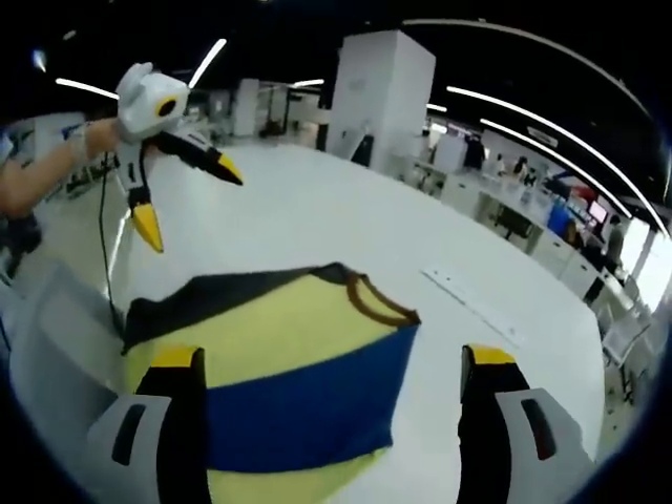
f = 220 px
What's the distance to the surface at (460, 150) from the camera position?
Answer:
1.873 m
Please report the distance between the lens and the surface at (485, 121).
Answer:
4.031 m
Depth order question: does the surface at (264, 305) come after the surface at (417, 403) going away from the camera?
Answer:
yes
